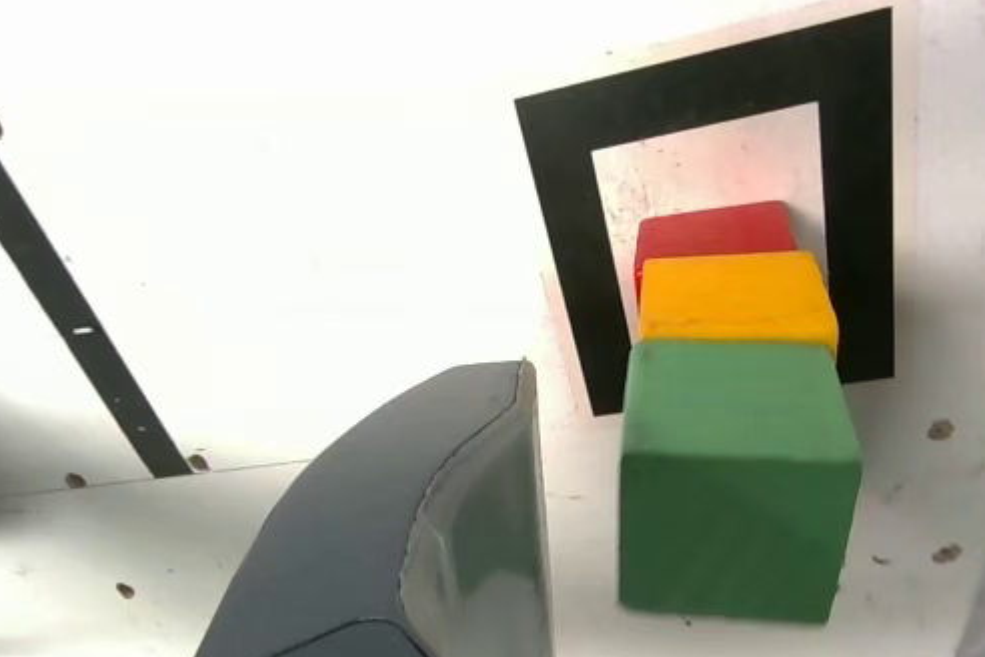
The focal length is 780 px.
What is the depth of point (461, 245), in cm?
24.4
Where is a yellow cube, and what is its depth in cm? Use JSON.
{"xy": [765, 299], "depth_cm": 17.2}
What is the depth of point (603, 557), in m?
0.31
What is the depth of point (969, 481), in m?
0.26
